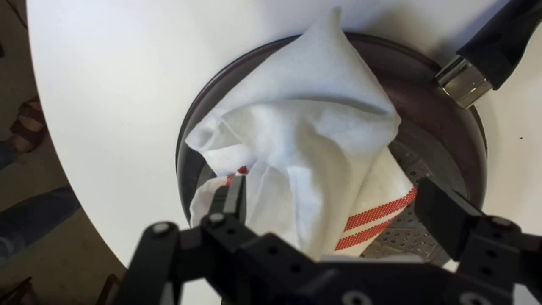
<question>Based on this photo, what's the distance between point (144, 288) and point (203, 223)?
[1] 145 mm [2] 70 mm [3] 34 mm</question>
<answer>3</answer>
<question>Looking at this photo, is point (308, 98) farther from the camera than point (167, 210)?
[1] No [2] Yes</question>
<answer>1</answer>
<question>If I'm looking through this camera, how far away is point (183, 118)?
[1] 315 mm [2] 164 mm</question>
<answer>1</answer>
